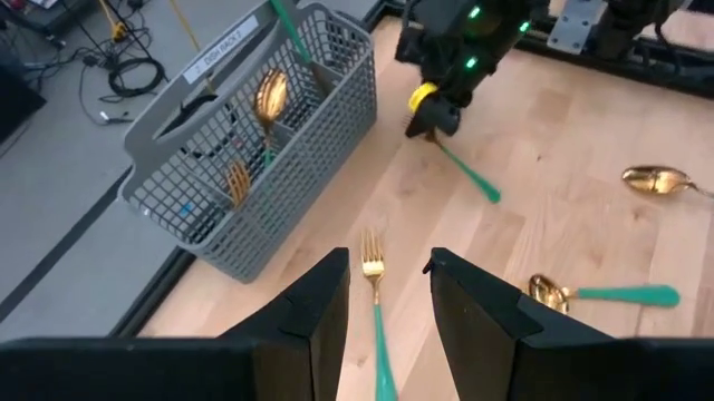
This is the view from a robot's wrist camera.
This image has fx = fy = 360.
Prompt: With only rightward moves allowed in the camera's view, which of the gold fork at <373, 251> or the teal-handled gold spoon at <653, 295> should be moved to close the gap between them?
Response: The gold fork

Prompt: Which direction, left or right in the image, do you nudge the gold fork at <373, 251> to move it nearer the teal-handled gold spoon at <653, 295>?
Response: Right

